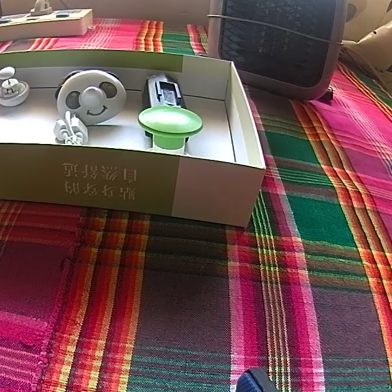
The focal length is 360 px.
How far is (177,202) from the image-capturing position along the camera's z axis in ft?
0.54

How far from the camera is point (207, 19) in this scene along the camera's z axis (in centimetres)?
57.2

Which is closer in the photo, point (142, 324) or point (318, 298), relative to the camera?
point (142, 324)

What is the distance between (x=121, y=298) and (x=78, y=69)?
201 mm

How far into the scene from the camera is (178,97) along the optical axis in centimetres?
22.7

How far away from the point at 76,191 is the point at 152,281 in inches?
2.21

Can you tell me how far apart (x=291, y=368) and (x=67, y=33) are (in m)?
0.45

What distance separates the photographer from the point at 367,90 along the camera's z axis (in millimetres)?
436

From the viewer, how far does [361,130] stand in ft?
1.02

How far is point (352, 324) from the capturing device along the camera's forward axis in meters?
0.14

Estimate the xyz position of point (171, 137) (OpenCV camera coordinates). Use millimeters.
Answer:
(-11, -28, 172)

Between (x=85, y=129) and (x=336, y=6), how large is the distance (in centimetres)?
23.2

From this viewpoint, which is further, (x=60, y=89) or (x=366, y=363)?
(x=60, y=89)

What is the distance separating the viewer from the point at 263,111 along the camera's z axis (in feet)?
0.95

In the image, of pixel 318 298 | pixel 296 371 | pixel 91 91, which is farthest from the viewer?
pixel 91 91

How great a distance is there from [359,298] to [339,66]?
46.0 cm

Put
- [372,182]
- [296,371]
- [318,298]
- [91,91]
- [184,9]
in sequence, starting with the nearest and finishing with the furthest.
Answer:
1. [296,371]
2. [318,298]
3. [91,91]
4. [372,182]
5. [184,9]

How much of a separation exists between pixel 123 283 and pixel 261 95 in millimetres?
234

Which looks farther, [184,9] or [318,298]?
[184,9]

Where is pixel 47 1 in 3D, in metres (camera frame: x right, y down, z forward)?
(-0.187, -0.292, 0.439)

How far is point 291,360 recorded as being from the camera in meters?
0.12

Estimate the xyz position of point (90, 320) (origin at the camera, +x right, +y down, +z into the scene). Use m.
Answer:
(-0.039, 0.045, 0.123)

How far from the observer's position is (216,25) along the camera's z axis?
0.30m
